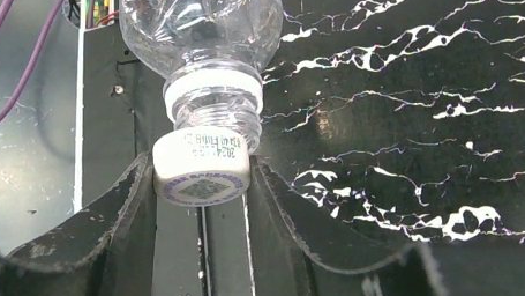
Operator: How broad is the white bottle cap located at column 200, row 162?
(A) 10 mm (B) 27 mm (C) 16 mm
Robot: (B) 27 mm
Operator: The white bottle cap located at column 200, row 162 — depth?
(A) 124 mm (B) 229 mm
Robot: (A) 124 mm
